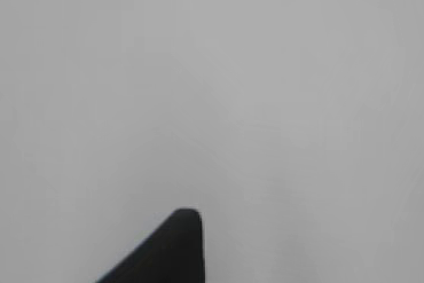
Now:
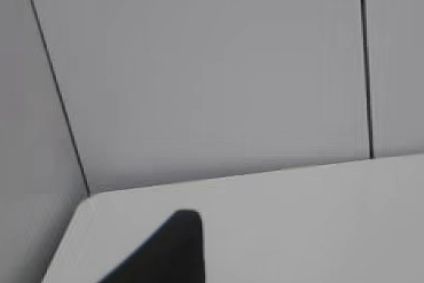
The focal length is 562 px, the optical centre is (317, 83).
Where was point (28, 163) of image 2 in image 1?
out of view
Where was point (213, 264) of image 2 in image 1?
out of view
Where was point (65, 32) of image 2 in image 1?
out of view
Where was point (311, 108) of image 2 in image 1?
out of view
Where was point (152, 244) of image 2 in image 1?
on the gripper
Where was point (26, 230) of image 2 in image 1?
out of view
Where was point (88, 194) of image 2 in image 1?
out of view
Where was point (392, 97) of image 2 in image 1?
out of view
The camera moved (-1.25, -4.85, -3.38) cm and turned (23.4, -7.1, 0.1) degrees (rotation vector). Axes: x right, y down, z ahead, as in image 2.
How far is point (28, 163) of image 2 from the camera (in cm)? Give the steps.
Match in image 1: out of view, so can't triangulate
Depth ~ 57.0 cm
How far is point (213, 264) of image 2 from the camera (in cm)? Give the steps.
Match in image 1: out of view, so can't triangulate
Depth ~ 54.3 cm
